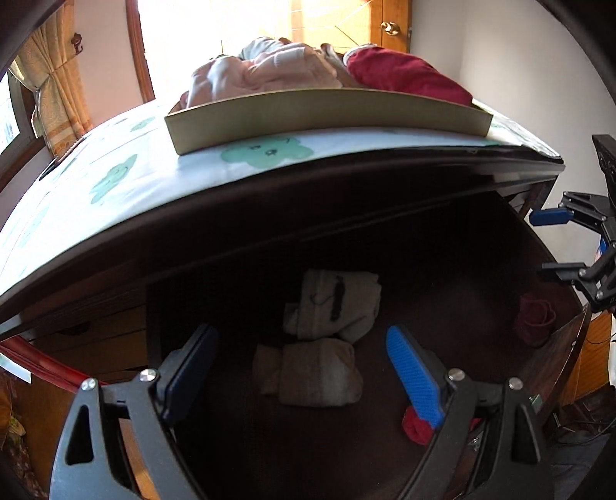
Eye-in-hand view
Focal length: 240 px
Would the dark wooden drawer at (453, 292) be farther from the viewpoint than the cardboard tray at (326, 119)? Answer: yes
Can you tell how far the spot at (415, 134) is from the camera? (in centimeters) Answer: roughly 14.2 centimeters
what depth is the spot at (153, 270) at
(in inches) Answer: roughly 4.5 inches
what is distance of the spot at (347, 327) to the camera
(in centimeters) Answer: roughly 18.8 centimeters
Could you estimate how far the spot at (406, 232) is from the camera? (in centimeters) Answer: roughly 30.0 centimeters
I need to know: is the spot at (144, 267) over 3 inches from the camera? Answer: yes
